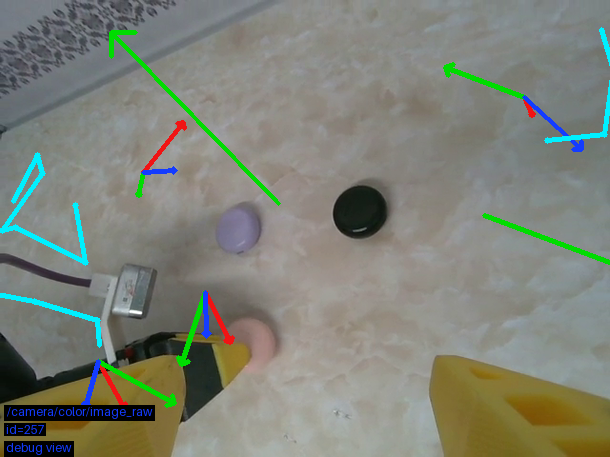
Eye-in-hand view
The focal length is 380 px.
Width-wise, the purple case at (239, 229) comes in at 5.0 centimetres.
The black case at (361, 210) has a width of 4.9 centimetres.
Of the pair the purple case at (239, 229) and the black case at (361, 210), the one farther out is the purple case.
